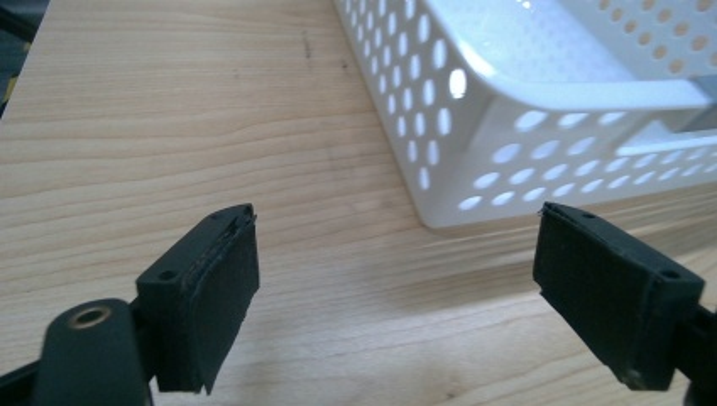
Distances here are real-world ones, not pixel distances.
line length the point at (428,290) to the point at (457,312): 1.4 centimetres
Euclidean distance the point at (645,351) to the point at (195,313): 8.2 centimetres
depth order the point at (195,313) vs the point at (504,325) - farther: the point at (504,325)
